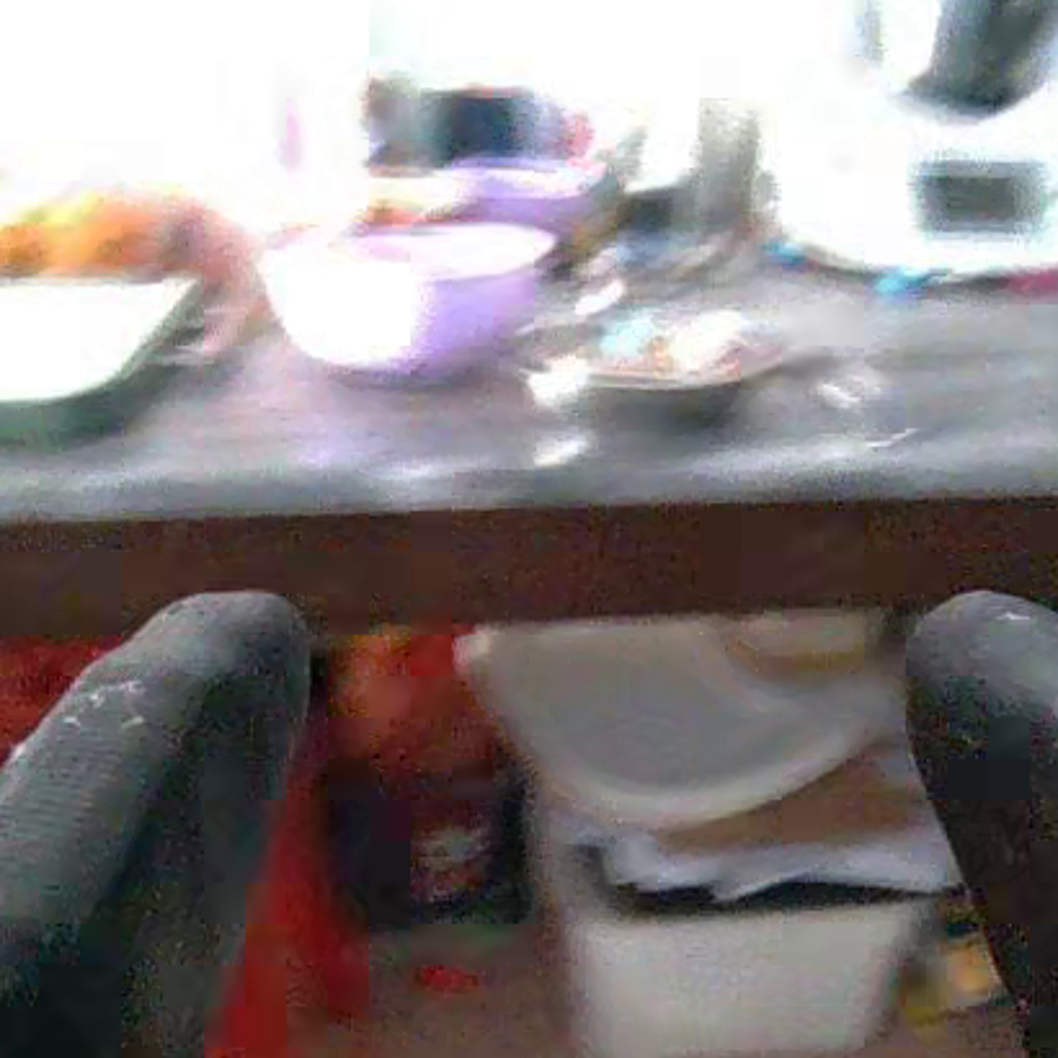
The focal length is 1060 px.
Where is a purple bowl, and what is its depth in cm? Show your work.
Pixel: (388, 303)
Opposite edges: (272, 303), (538, 303)
Apparent size = 538 - 272 = 266 px
Real size ~ 13.9 cm
Distance from the camera = focal length * real size / apparent size = 1060 * 13.9 / 266 = 55.4 cm
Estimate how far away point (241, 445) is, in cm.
46.9
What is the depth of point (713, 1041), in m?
1.001
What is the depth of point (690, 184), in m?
0.951
